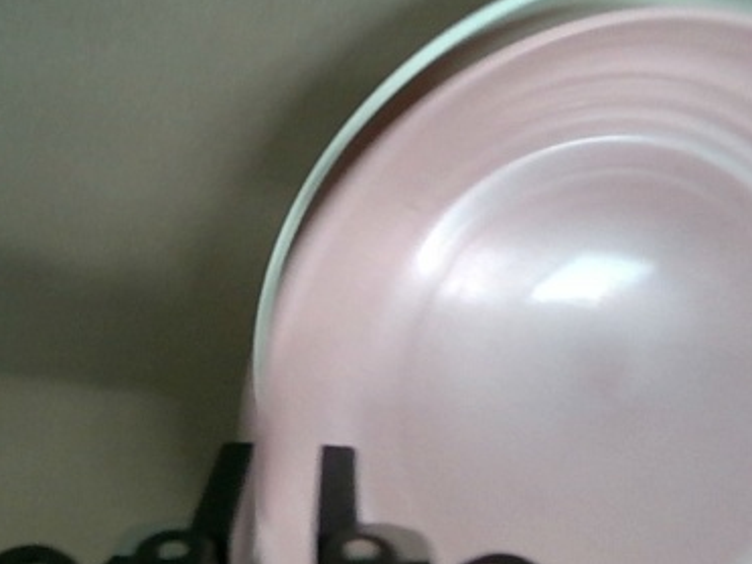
L/R offset to the pink plate @ 629,311 from the tips? In cm, please.
right 8.4 centimeters
Ignoring left-right and up-down, how far ahead of the fingers along the gripper's pointing direction is the pink plate @ 629,311? In cm, please.
3.7 centimeters
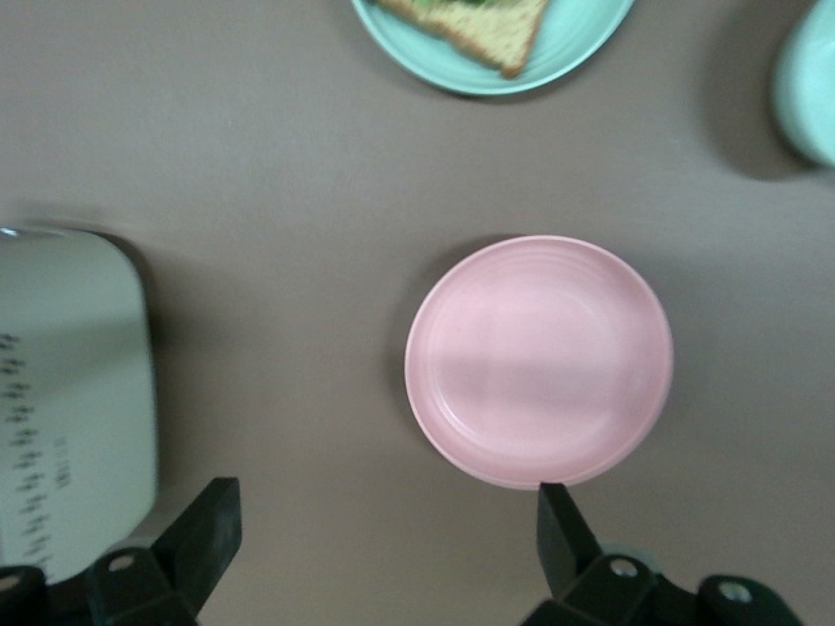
L/R offset to the blue plate @ 576,29 from the tips? In cm, please.
right 11.6 centimeters
Ignoring left-right and up-down, how far ahead of the fingers along the gripper's pointing direction is the blue plate @ 576,29? In cm, please.
20.1 centimeters
